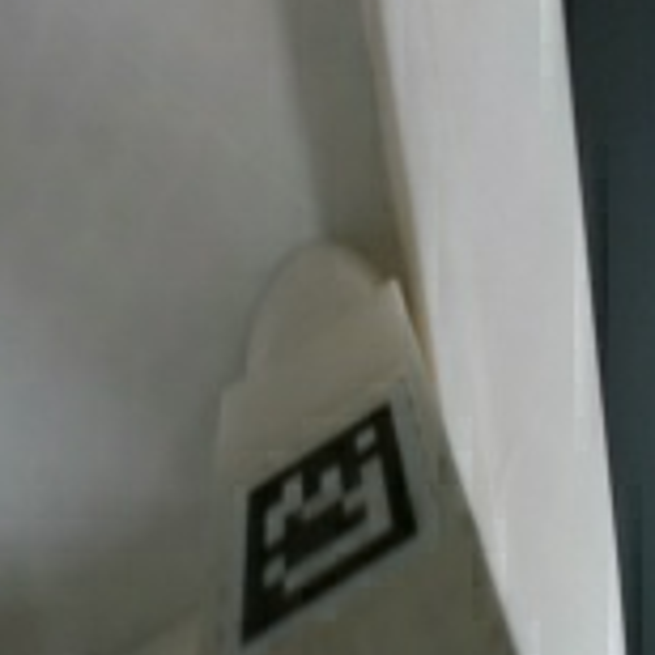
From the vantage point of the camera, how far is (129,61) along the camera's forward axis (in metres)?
0.127

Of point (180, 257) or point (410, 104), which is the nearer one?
point (410, 104)

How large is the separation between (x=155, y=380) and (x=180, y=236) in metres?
0.018

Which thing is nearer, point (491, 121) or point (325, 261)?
point (491, 121)

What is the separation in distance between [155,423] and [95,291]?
0.062 feet

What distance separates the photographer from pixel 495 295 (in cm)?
11.3

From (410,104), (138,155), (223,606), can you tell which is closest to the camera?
(223,606)

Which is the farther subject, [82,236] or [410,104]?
[82,236]

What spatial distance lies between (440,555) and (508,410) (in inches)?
2.14

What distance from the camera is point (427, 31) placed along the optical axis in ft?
0.344

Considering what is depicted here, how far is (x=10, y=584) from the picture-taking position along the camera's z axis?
143 mm

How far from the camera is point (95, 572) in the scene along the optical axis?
0.472ft

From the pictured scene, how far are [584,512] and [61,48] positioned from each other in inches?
4.23

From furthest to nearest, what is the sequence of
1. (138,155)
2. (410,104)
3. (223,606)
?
1. (138,155)
2. (410,104)
3. (223,606)

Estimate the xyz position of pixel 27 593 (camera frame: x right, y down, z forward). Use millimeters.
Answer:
(-64, 32, 144)

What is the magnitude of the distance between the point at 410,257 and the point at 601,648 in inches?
2.29

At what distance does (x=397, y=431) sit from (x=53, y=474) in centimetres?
8.5

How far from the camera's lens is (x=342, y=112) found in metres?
0.132

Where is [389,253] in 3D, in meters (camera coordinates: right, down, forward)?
(0.013, -0.009, 0.137)

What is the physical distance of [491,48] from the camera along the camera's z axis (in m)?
0.106

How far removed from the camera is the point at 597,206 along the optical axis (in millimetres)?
143

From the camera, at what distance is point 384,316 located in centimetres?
11.0

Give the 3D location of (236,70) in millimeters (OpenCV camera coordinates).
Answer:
(-17, -27, 129)
